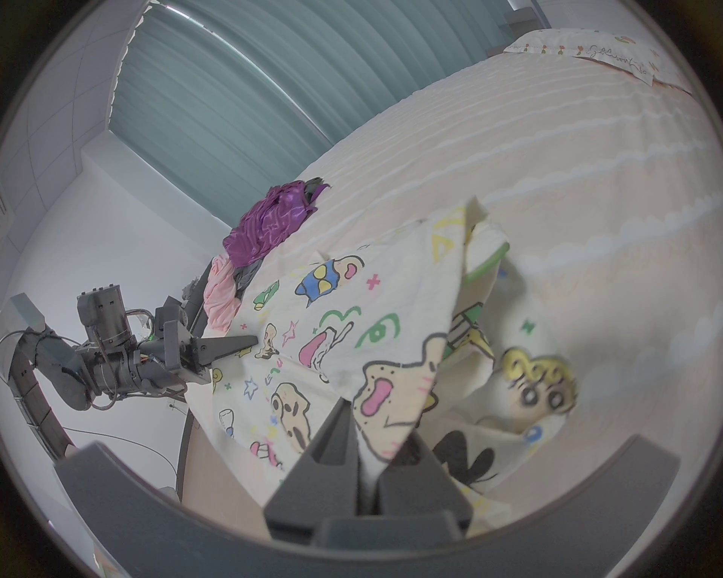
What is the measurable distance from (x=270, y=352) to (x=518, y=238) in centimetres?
21.4

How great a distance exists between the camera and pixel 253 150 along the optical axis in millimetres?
1302

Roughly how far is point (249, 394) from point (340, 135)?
1636mm

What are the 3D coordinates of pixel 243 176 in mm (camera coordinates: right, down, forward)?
(-1111, -1069, 1509)

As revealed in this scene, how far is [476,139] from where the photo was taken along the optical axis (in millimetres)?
191

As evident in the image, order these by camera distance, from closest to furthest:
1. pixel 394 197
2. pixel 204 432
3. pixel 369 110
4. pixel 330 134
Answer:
pixel 394 197 → pixel 204 432 → pixel 369 110 → pixel 330 134

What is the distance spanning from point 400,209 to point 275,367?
0.669ft

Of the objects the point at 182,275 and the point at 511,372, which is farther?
the point at 182,275

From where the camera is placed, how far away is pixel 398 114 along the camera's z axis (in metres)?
0.55

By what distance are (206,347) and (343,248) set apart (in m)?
0.20

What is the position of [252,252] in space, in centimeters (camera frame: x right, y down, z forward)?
(-31.2, -10.8, 51.4)

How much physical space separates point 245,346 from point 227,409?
65 millimetres

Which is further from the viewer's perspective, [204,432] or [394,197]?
[204,432]

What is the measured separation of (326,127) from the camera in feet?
3.82

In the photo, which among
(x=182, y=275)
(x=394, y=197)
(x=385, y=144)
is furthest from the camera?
(x=182, y=275)

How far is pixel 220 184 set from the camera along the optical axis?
1.57m

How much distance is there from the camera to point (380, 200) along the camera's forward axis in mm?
253

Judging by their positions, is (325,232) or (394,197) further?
(325,232)

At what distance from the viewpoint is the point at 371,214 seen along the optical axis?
24.9cm

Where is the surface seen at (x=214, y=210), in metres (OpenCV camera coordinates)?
(-1.702, -0.919, 1.843)

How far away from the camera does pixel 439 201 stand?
0.587 ft

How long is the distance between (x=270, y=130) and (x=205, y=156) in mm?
767

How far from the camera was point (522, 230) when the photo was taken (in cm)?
11.0
